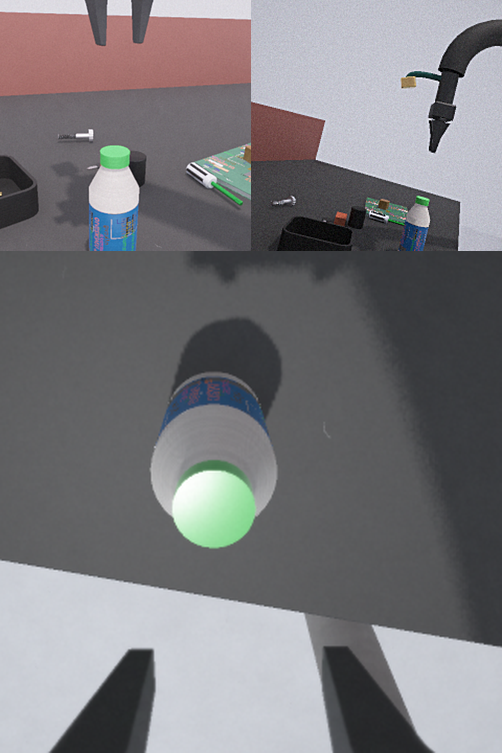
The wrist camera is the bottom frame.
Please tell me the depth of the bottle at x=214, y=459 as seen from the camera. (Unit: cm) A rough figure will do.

26

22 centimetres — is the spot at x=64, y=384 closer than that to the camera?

No.

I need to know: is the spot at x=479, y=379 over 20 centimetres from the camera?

Yes.

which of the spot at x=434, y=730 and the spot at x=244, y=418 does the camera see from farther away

spot at x=434, y=730

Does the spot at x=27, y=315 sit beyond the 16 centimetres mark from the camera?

Yes.

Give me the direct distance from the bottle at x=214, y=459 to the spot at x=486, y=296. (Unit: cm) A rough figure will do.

20

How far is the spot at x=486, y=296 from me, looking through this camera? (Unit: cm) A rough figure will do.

37

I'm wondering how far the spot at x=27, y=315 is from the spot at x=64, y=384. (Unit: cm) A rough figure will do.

4

